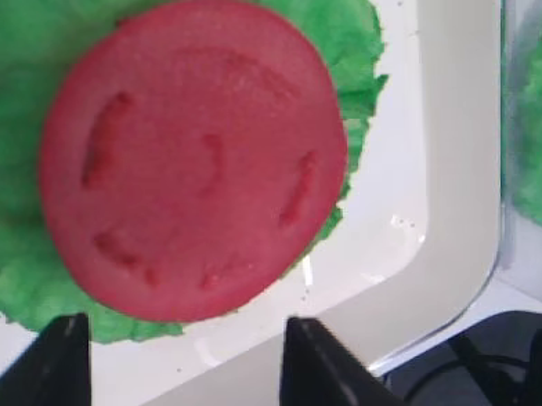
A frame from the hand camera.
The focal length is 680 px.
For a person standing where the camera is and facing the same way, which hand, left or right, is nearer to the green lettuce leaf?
Left.
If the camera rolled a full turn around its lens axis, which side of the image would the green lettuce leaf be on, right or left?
Left.
